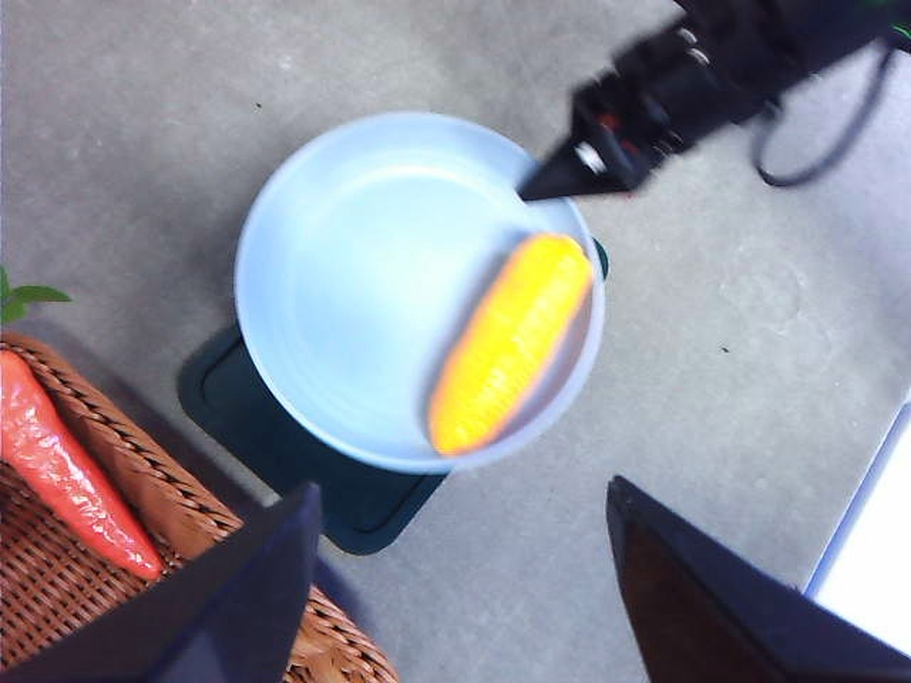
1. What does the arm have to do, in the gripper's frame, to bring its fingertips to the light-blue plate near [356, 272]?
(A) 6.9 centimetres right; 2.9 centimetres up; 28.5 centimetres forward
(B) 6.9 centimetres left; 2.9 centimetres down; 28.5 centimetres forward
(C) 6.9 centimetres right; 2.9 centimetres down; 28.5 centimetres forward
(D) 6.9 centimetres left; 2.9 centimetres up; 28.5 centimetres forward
(B) 6.9 centimetres left; 2.9 centimetres down; 28.5 centimetres forward
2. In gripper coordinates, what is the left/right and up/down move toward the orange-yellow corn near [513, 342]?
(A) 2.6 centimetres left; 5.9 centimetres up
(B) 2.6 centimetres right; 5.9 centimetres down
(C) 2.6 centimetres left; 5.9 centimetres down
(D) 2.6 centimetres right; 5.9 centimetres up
(B) 2.6 centimetres right; 5.9 centimetres down
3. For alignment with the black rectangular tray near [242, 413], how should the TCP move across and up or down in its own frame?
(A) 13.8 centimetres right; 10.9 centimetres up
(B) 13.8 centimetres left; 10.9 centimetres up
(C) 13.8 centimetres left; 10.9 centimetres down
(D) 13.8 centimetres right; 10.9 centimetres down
(C) 13.8 centimetres left; 10.9 centimetres down
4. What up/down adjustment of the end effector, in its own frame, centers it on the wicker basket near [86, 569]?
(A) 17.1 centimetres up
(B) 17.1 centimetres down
(B) 17.1 centimetres down
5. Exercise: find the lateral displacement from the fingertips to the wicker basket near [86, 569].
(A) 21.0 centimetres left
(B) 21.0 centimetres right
(A) 21.0 centimetres left
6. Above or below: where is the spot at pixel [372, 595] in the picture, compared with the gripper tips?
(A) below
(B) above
(A) below
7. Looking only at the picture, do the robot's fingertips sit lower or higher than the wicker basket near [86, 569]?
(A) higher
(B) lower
(A) higher
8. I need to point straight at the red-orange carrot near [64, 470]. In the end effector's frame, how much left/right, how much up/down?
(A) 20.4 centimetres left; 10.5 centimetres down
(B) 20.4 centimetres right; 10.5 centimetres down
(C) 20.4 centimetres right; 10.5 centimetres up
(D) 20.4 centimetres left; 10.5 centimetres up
(A) 20.4 centimetres left; 10.5 centimetres down
